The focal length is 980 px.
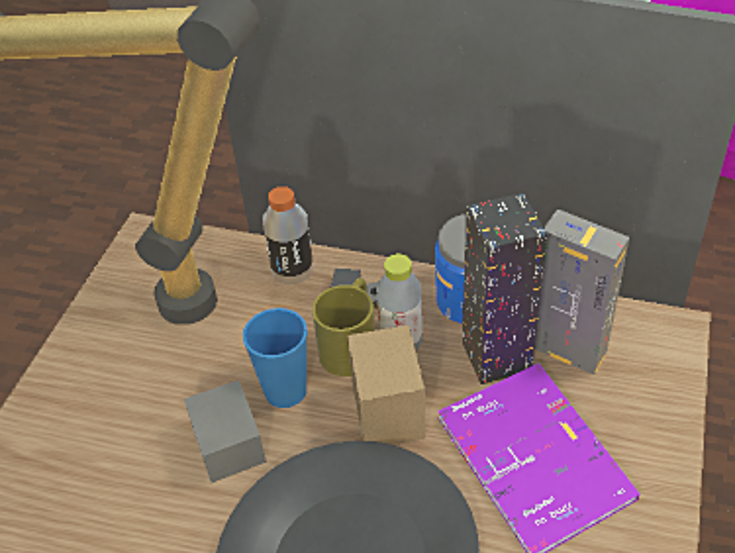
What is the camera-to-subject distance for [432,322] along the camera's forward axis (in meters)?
1.23

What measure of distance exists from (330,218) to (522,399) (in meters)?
0.73

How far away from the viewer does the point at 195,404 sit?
110.0 centimetres

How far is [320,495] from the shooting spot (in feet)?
3.51

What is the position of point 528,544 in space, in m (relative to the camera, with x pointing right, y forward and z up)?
(0.165, 1.005, -0.274)

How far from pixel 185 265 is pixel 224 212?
1064 mm

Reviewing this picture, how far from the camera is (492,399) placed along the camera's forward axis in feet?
3.69

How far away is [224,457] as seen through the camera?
42.25 inches

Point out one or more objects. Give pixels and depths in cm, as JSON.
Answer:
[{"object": "box", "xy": [579, 291], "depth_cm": 106.9}, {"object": "mug", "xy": [342, 314], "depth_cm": 119.5}, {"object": "book", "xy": [538, 459], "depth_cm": 106.9}, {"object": "cup", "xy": [285, 369], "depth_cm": 109.0}]

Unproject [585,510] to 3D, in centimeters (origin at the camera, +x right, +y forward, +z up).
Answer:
(22.9, 102.4, -24.8)

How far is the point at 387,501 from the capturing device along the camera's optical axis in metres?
1.06

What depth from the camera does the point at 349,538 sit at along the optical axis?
103.6 centimetres

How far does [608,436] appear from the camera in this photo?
3.600 feet

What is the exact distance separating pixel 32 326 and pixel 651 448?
1372 millimetres
